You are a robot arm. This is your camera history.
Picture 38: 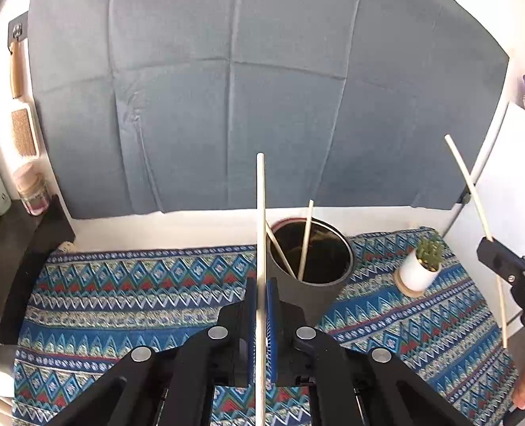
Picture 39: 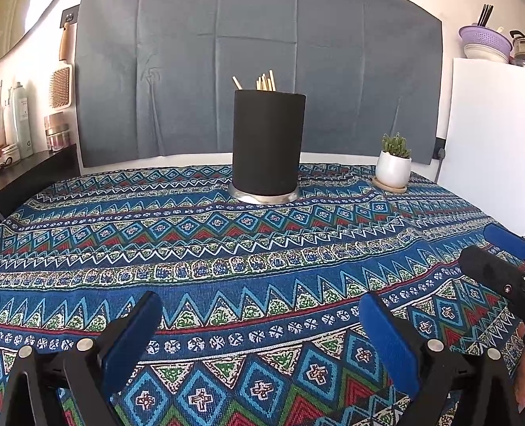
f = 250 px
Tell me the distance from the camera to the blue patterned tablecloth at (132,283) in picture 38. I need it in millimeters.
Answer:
Maybe 363 mm.
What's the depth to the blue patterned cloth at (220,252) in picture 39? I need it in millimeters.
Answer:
It's about 248 mm away.
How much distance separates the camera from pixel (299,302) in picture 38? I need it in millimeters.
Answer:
244 mm.
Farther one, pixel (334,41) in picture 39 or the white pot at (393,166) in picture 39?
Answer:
Pixel (334,41) in picture 39, it's more distant.
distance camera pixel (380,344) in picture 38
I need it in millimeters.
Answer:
The camera is 331 mm from pixel (380,344) in picture 38.
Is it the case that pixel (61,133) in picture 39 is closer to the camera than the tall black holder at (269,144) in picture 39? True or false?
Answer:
False
